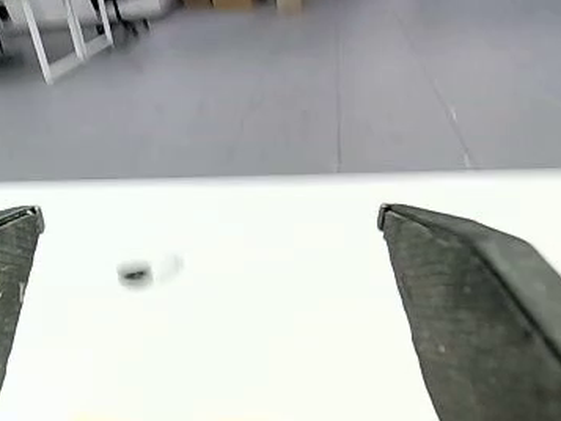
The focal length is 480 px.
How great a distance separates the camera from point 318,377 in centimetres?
28.3

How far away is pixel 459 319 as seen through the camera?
0.248 feet

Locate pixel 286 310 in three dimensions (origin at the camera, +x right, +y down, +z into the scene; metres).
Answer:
(0.003, 0.067, 0.328)

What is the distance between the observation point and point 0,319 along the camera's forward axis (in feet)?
0.255

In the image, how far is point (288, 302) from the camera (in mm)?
335

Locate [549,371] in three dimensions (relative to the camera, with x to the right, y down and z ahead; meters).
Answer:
(0.030, 0.018, 0.060)

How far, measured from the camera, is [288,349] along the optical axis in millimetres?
302

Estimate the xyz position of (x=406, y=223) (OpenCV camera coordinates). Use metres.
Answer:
(0.023, 0.002, 0.094)

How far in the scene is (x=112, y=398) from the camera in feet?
0.900

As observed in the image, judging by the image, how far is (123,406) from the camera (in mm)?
270

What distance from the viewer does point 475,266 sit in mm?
72

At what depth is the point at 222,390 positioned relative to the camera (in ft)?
0.914
